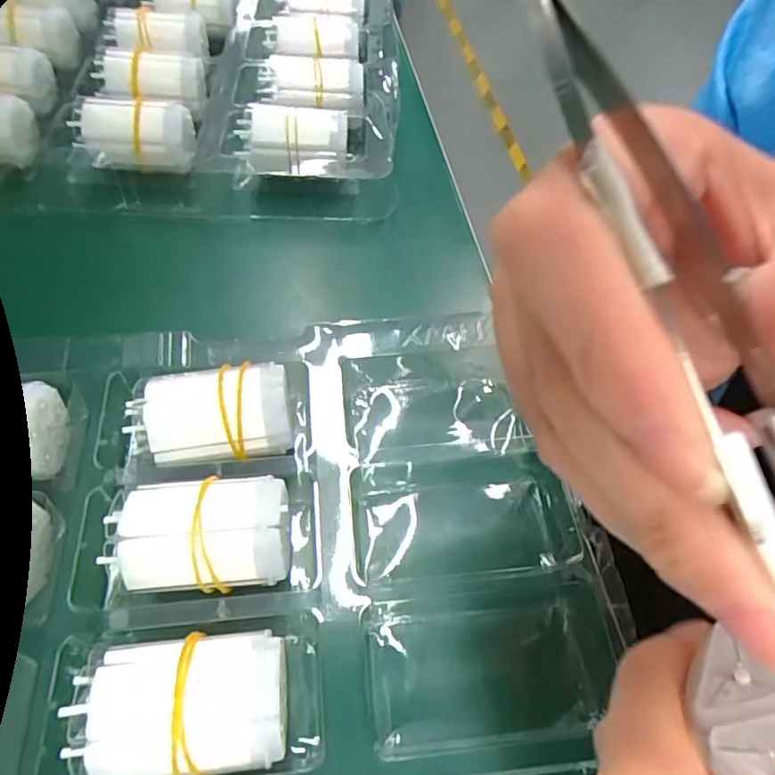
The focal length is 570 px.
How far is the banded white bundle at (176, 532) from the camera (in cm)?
19.8
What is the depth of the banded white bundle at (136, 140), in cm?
32.8
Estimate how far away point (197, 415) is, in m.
0.218
